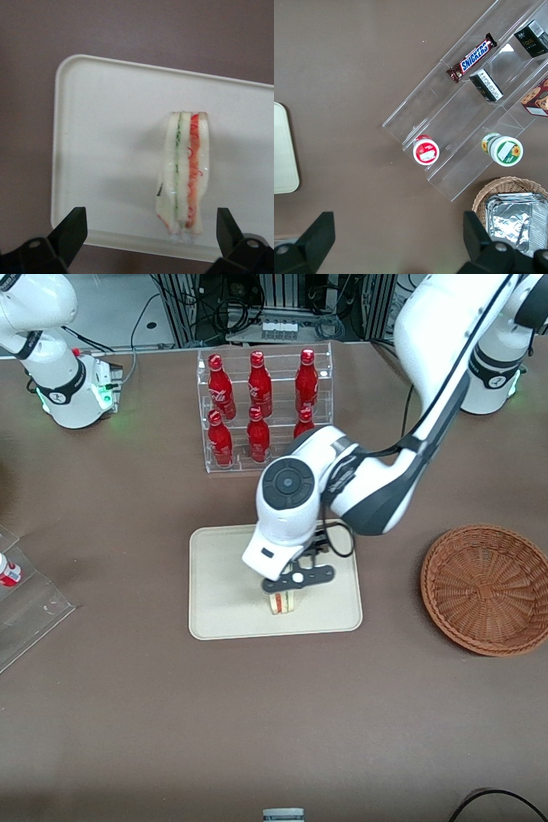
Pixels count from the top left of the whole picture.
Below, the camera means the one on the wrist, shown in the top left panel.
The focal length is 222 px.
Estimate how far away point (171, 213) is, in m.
0.285
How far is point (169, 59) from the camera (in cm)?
27.8
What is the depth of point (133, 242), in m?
0.333
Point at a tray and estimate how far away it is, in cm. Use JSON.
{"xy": [100, 142], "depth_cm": 30.0}
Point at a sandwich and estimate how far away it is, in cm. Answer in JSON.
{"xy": [185, 174], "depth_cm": 27.2}
